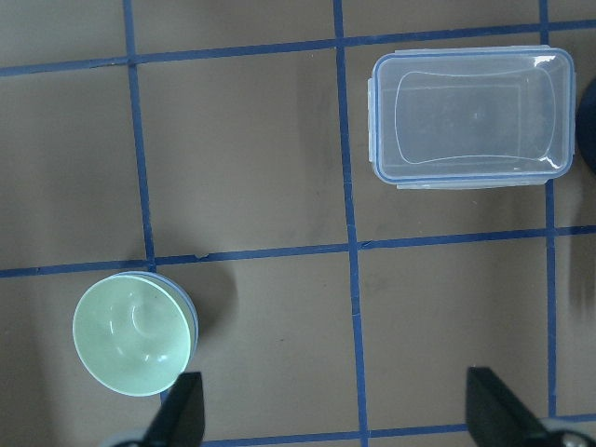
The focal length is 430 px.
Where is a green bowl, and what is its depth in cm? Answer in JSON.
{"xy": [135, 330], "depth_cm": 52.0}
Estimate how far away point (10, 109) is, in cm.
50.7
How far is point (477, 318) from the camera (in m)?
0.526
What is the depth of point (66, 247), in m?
0.525
